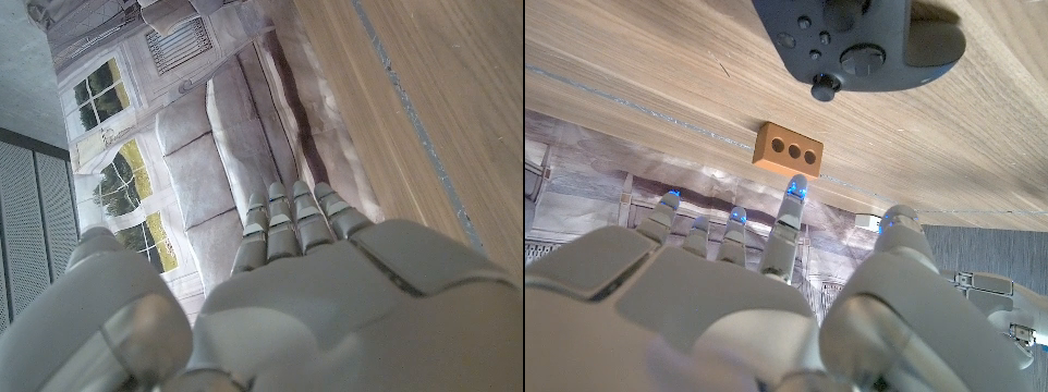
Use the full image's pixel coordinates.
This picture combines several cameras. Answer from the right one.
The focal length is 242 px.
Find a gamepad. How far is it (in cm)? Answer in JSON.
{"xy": [860, 39], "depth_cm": 12.4}
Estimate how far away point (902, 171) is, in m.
0.420
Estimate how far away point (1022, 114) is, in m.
0.222
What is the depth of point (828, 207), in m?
0.890
